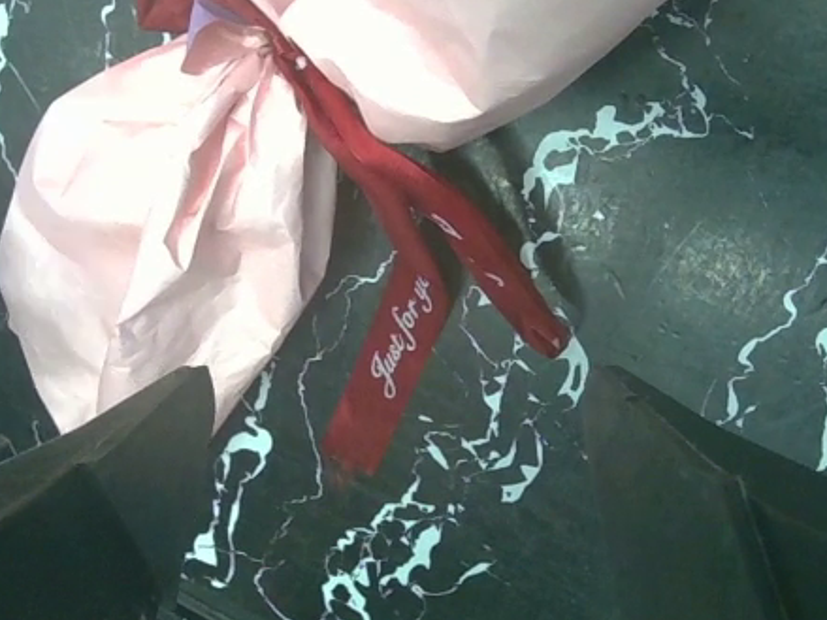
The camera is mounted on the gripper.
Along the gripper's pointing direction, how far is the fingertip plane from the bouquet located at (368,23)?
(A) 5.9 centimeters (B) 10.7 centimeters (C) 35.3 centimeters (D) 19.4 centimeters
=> (B)
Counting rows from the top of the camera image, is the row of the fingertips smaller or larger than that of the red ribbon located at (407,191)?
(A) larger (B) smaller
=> (A)
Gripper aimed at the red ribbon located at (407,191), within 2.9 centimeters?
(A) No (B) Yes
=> (A)
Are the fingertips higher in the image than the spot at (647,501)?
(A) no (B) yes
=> (B)
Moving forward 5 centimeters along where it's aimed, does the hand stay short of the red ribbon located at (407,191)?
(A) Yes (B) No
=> (A)
